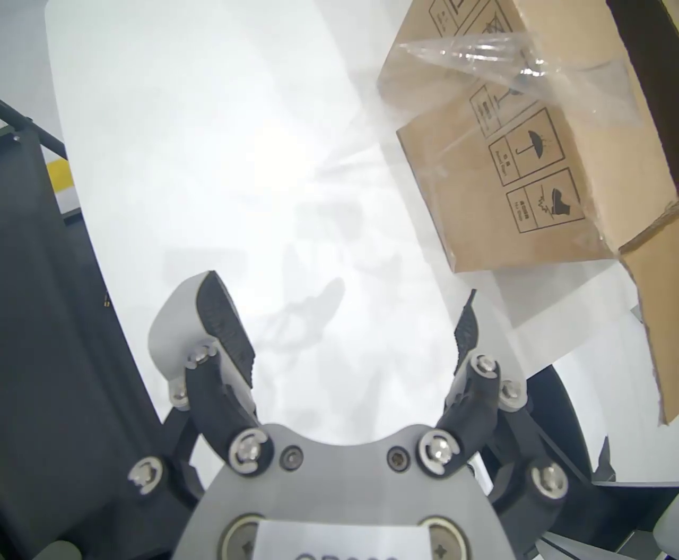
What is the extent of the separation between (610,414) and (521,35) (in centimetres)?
107.1

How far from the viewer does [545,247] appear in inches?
6.97

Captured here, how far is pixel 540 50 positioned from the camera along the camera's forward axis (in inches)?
5.10

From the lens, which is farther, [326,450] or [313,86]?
[313,86]

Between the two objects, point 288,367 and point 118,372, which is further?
point 118,372

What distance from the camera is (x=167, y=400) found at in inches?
8.80

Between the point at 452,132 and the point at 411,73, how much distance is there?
2.80 inches

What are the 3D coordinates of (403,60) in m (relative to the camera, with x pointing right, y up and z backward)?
(0.052, 0.204, -0.225)

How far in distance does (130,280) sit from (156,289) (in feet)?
0.076

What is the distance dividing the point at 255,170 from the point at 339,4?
226 millimetres

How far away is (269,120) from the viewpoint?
251 millimetres

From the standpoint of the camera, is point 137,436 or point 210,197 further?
point 137,436

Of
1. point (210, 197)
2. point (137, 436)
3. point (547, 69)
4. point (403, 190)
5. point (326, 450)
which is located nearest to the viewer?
point (326, 450)

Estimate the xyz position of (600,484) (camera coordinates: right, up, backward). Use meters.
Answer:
(0.636, -0.516, -0.550)

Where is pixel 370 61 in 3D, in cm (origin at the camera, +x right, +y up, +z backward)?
(2.7, 24.9, -27.8)

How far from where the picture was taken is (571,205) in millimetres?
149

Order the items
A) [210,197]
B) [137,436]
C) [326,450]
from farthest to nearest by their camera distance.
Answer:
[137,436]
[210,197]
[326,450]

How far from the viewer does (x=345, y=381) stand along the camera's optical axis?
258mm

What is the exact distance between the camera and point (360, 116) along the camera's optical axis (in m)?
0.273

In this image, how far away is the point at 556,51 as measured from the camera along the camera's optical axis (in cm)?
13.3

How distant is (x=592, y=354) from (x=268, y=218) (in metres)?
0.951

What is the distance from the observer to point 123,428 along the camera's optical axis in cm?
39.1

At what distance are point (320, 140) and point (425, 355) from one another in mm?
258
